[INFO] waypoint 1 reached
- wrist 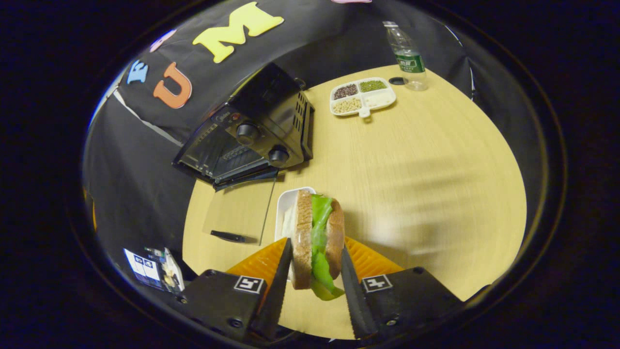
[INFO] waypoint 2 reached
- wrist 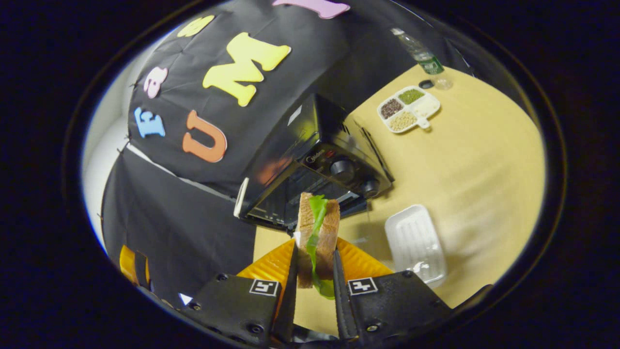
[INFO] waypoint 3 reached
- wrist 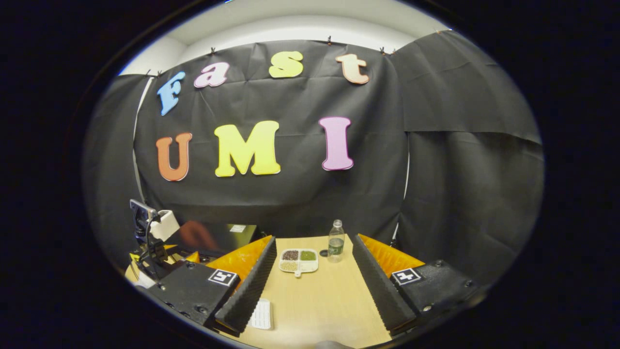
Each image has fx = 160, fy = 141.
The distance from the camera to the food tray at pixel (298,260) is 53.9 cm.
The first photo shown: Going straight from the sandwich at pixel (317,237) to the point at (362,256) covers 4.0 cm.
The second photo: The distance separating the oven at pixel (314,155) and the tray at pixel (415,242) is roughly 22.9 cm.
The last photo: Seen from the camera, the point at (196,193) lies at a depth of 65.6 cm.
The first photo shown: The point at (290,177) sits 32.8 cm from the camera.
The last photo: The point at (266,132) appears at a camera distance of 70.2 cm.
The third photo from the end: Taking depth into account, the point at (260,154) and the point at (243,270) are 23.1 cm apart.
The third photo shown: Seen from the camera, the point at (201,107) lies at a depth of 61.9 cm.
